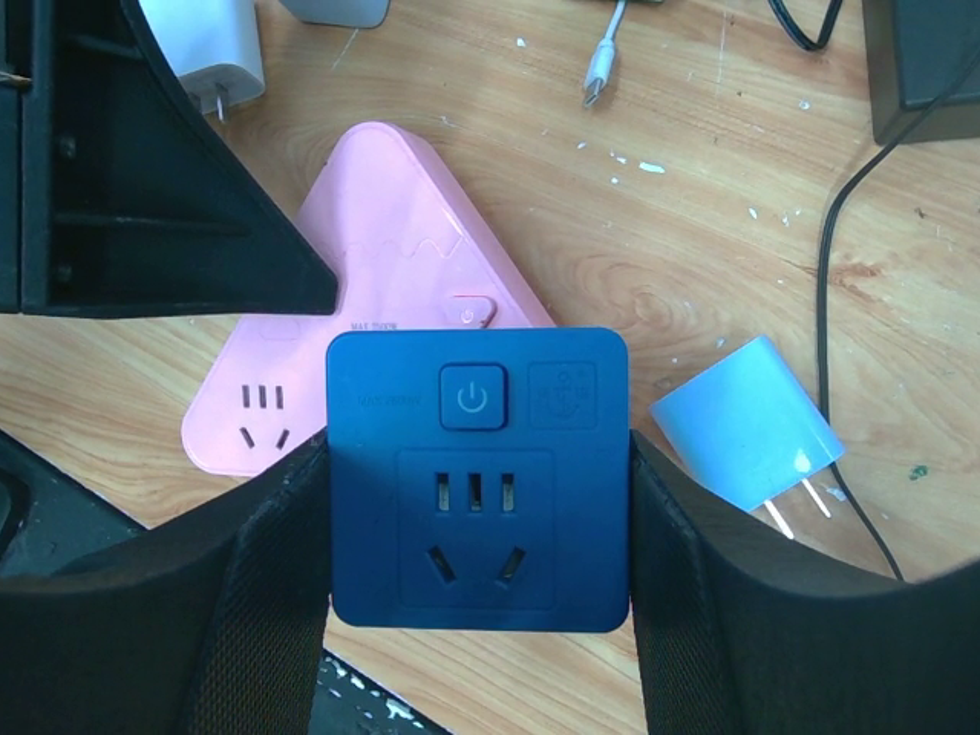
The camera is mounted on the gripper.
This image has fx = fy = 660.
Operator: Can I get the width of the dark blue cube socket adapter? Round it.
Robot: around 0.06 m
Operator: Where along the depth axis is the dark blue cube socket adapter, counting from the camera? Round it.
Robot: around 0.12 m
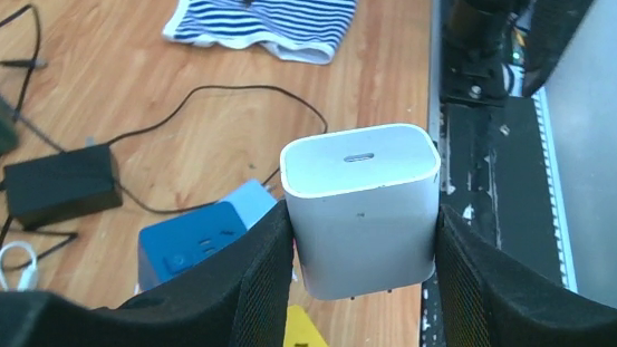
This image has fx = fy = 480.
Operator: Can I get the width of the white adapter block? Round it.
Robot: around 0.04 m
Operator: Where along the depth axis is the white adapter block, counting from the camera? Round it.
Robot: around 0.12 m
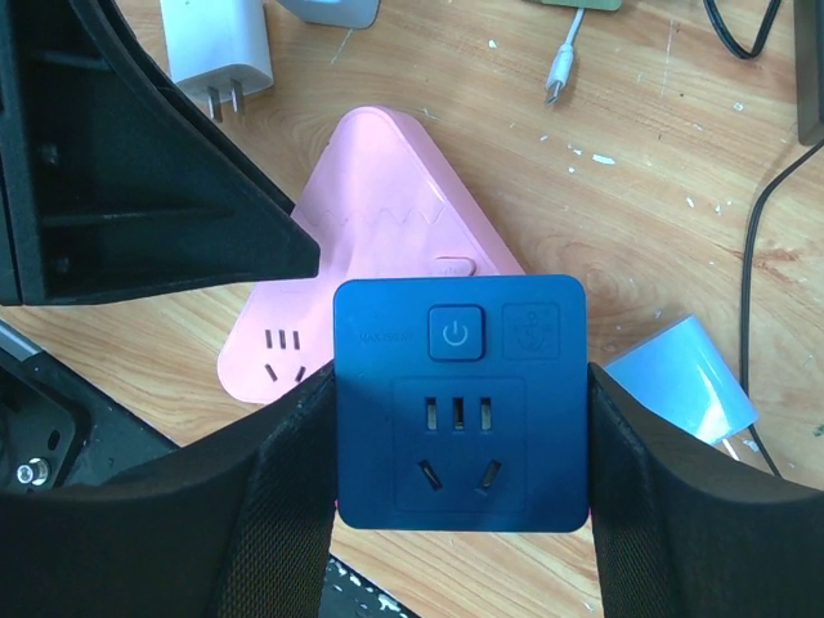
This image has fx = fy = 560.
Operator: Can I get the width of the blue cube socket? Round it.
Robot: around 0.06 m
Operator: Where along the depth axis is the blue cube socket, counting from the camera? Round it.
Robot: around 0.12 m
